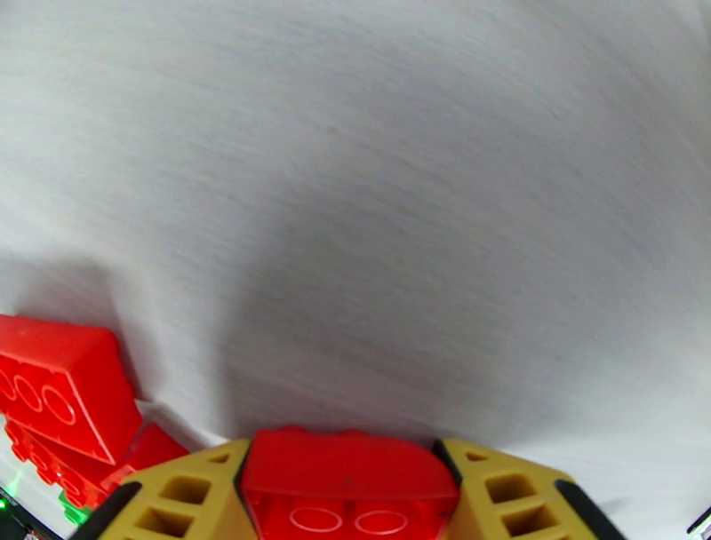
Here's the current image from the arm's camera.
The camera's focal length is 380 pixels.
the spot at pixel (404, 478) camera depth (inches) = 2.7
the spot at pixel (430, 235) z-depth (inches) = 2.8
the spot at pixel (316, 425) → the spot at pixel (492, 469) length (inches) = 1.8
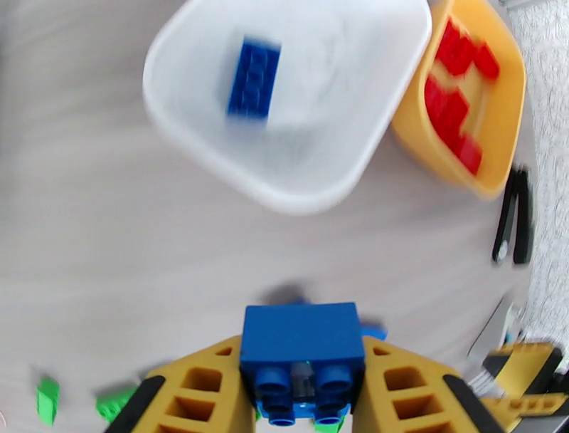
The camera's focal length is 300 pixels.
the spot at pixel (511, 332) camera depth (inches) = 14.6
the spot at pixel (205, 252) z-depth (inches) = 9.2
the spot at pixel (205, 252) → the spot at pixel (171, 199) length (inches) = 2.0
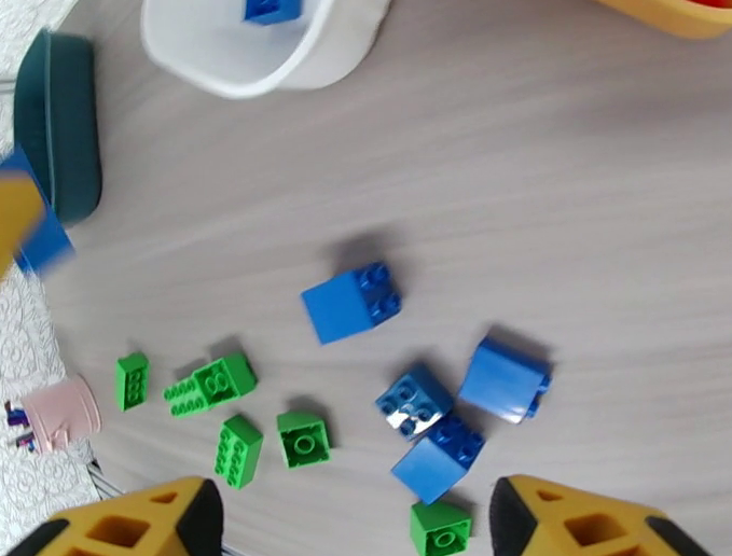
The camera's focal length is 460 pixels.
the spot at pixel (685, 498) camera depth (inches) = 7.2
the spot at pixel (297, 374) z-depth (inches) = 12.2
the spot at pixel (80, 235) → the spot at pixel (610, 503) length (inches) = 22.1
